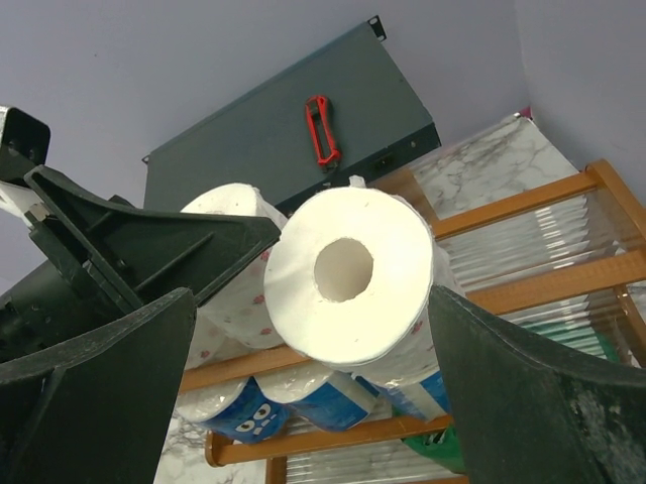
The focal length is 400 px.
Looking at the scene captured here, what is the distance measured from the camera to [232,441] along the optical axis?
0.51 m

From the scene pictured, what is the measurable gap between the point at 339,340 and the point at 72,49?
2.146 feet

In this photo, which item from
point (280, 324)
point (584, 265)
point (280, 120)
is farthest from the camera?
point (280, 120)

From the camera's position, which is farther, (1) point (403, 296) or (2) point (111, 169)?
(2) point (111, 169)

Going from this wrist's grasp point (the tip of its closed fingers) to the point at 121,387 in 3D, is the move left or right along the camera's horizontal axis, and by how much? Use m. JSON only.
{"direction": "left", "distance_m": 0.044}

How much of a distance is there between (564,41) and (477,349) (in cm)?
65.9

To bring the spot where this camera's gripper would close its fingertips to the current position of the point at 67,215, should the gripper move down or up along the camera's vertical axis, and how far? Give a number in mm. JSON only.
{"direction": "up", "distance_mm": 34}

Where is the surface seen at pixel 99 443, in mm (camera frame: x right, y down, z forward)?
(-50, 44, 87)

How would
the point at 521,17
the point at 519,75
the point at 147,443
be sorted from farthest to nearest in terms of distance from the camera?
the point at 519,75 > the point at 521,17 > the point at 147,443

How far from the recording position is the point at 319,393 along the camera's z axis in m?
0.37

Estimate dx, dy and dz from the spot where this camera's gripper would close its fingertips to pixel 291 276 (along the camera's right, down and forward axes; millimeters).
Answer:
(-16, 1, 101)

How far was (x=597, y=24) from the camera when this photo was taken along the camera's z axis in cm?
49.4

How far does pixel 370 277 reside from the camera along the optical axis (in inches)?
9.75

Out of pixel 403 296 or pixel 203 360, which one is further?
pixel 203 360

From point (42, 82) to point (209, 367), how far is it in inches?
22.08

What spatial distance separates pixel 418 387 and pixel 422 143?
0.903ft

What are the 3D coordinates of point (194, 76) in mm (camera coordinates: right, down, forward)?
(-219, -280, 656)

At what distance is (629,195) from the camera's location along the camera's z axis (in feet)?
0.92

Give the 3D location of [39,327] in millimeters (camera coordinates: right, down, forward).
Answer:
(-153, 45, 210)

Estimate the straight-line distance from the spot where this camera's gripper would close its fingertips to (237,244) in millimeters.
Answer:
80

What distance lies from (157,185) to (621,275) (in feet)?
2.03

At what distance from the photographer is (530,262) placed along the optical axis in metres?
0.34

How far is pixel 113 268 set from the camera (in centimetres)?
19.3

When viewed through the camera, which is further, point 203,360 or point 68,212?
point 203,360

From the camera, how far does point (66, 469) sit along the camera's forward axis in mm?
76

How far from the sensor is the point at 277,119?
1.931 ft

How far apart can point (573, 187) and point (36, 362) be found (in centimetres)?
36.4
